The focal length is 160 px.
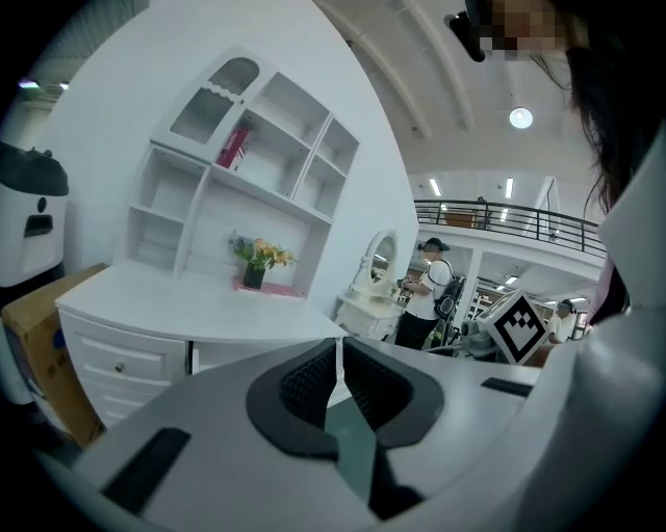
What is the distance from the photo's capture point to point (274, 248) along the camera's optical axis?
71.8cm

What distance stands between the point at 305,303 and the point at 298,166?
80.9 cm

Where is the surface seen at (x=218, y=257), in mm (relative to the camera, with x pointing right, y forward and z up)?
(-657, 761, 38)

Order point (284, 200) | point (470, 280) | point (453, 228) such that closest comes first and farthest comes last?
1. point (284, 200)
2. point (470, 280)
3. point (453, 228)

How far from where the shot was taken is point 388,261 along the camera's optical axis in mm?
1986

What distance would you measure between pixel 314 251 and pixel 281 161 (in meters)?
0.629

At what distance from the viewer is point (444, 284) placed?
137.5 centimetres

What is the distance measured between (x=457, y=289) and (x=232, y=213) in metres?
1.948

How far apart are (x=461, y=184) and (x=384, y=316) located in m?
5.942

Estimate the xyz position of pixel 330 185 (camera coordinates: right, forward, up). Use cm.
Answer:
(-3.4, 104.0, 55.6)

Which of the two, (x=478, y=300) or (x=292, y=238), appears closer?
(x=292, y=238)

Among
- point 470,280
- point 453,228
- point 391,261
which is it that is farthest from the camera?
point 453,228

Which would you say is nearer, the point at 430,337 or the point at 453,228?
the point at 430,337

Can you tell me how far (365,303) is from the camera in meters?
1.520

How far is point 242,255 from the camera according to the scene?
76.6 centimetres

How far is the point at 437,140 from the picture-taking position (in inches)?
147.24

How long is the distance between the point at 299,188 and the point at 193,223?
55.0 cm

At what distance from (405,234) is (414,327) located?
1349 mm

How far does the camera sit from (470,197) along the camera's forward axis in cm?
422.6

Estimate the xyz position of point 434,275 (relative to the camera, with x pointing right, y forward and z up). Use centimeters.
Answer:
(99.3, 142.0, -12.0)

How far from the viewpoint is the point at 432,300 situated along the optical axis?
1388mm

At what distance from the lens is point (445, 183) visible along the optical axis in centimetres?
459.6

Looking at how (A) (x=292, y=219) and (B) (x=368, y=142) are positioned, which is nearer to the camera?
(A) (x=292, y=219)
